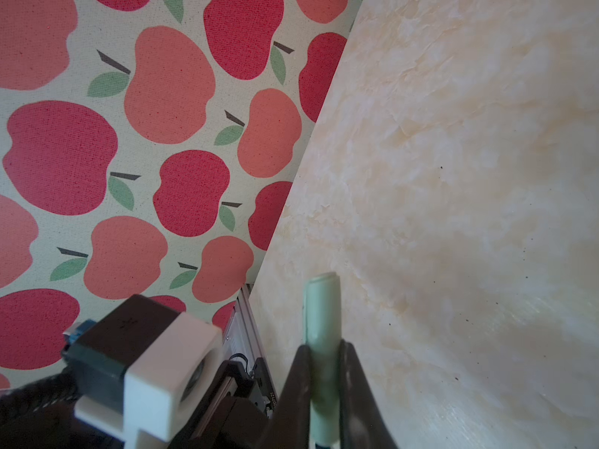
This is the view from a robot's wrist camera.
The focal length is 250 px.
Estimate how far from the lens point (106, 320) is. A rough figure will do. 11 cm, roughly.
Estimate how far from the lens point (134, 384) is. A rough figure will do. I'd say 10 cm.
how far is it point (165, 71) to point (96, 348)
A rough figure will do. I get 50 cm.
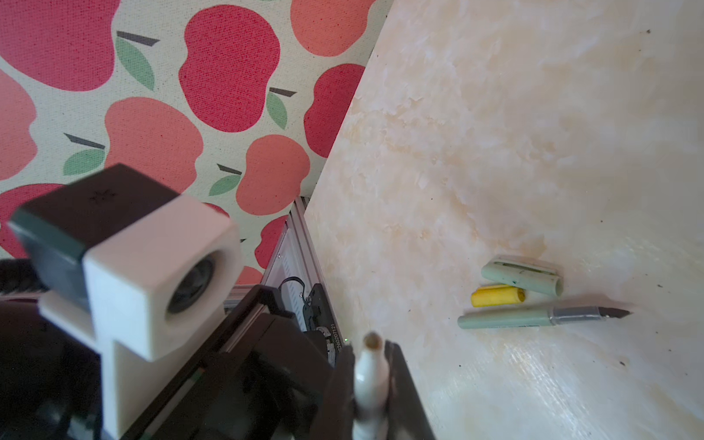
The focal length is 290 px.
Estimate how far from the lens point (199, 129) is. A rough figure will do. 50 cm, roughly.
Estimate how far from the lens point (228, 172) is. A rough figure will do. I'd say 56 cm.
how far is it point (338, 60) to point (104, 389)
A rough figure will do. I get 51 cm.
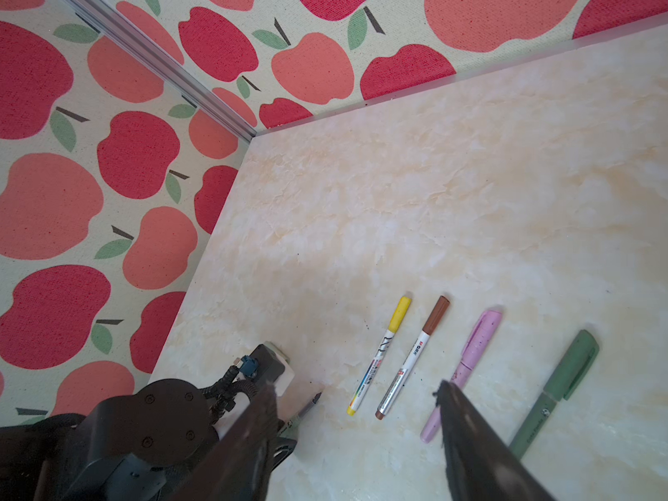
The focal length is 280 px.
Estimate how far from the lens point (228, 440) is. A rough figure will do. 7 cm, roughly.
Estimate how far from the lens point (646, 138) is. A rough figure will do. I'd say 23 cm.
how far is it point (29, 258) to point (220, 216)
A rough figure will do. I get 33 cm.
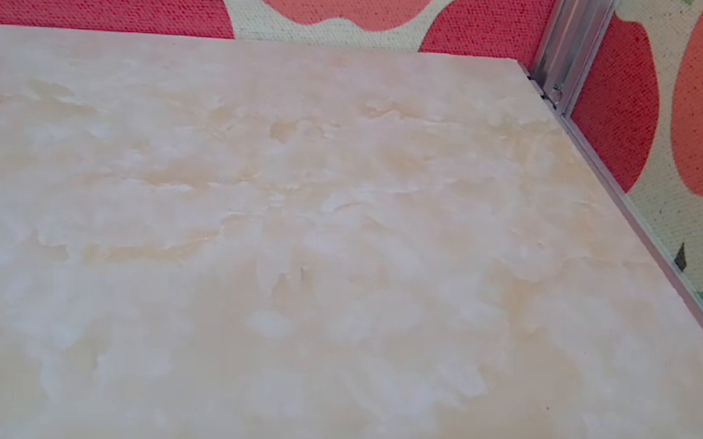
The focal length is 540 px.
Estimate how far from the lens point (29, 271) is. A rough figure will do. 22 cm, roughly.
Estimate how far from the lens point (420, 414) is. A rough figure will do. I'd say 20 cm.
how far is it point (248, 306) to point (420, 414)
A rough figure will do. I get 8 cm.
